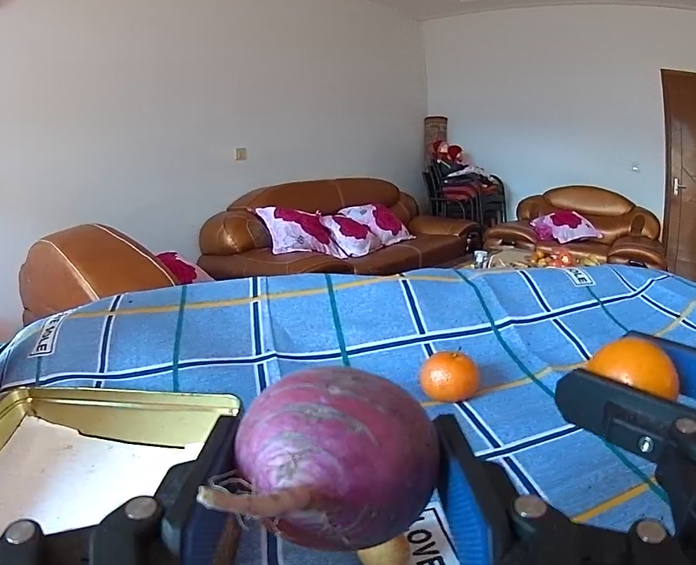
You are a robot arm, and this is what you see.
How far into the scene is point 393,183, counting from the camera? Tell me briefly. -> In camera coordinates, point 393,183 has a depth of 424.3 centimeters.
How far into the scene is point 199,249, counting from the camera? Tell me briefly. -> In camera coordinates, point 199,249 has a depth of 273.8 centimeters.
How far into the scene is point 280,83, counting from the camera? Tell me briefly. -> In camera coordinates, point 280,83 has a depth of 303.8 centimeters.
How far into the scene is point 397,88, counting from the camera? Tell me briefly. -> In camera coordinates, point 397,88 has a depth of 411.9 centimeters.
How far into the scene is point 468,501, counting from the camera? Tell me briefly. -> In camera coordinates, point 468,501 has a depth of 8.0 centimeters.
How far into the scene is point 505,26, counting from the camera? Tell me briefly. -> In camera coordinates, point 505,26 has a depth of 376.6 centimeters.
